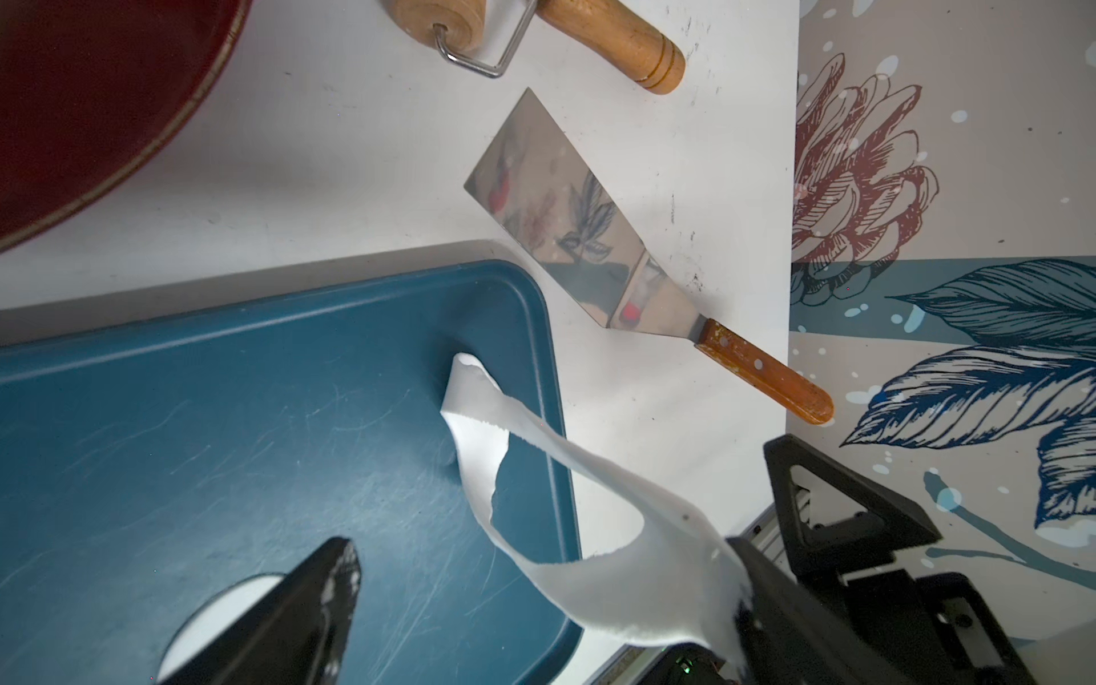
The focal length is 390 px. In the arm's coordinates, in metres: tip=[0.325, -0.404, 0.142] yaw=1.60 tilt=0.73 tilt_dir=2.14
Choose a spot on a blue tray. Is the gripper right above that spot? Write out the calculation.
Blue tray: pixel (214, 438)
Going straight down, the gripper lands at: (393, 420)
Error right in the picture ≈ -0.068 m
Error up in the picture ≈ 0.006 m, after correcting for the viewing angle (in raw pixels, the point is below the landing spot)
Picture right, in the arm's axes = (cos(yaw), sin(yaw)) = (cos(1.60), sin(1.60)) = (-0.029, 1.000)
Picture up, in the arm's axes = (-sin(yaw), cos(yaw)) = (-1.000, -0.029)
Move = error right * picture right + error up * picture up = -0.068 * (-0.029, 1.000) + 0.006 * (-1.000, -0.029) = (-0.004, -0.068) m
New position = tip + move = (0.325, -0.404) + (-0.004, -0.068) = (0.321, -0.472) m
Length of the move = sqrt((-0.004)^2 + (-0.068)^2) = 0.068 m
Lined up (within 0.02 m)? 0.068 >= 0.02, so no
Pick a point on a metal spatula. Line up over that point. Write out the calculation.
Metal spatula: pixel (534, 184)
Going straight down, the gripper lands at: (393, 420)
Error right in the picture ≈ 0.088 m
Error up in the picture ≈ 0.117 m
Picture right, in the arm's axes = (cos(yaw), sin(yaw)) = (cos(1.60), sin(1.60)) = (-0.029, 1.000)
Picture up, in the arm's axes = (-sin(yaw), cos(yaw)) = (-1.000, -0.029)
Move = error right * picture right + error up * picture up = 0.088 * (-0.029, 1.000) + 0.117 * (-1.000, -0.029) = (-0.120, 0.085) m
New position = tip + move = (0.325, -0.404) + (-0.120, 0.085) = (0.205, -0.319) m
Length of the move = sqrt((-0.120)^2 + 0.085^2) = 0.147 m
Lined up before moving (within 0.02 m)? 0.147 >= 0.02, so no
